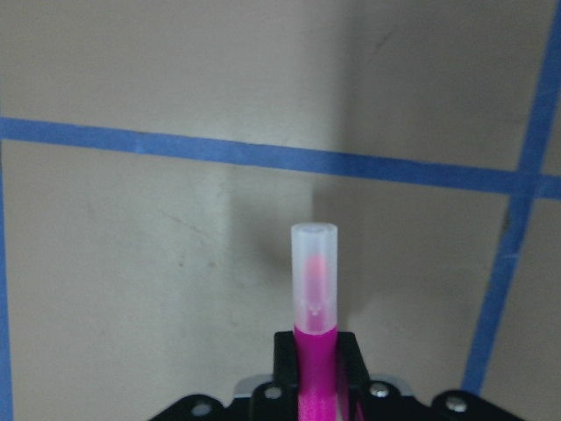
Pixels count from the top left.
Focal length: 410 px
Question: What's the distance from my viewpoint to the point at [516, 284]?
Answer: The z-distance from the camera to the point at [516, 284] is 183 millimetres.

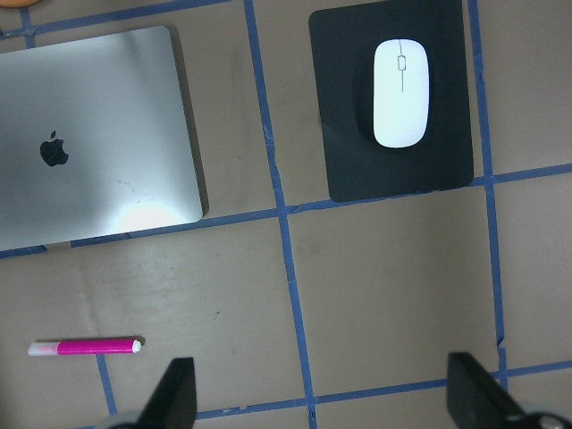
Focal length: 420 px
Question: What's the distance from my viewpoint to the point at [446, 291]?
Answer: The z-distance from the camera to the point at [446, 291] is 491 millimetres.

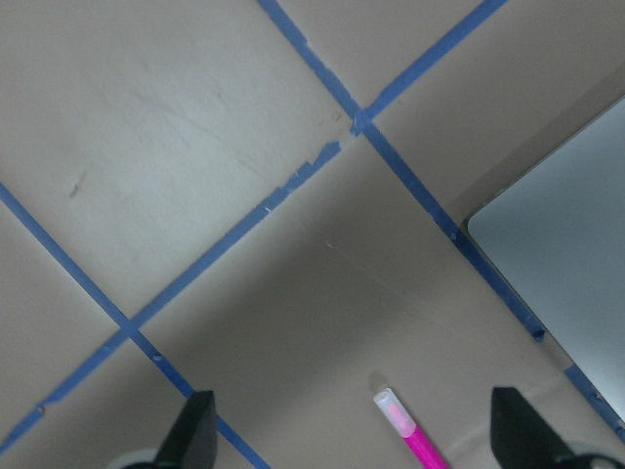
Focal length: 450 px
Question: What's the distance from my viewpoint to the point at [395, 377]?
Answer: The z-distance from the camera to the point at [395, 377] is 353 millimetres.

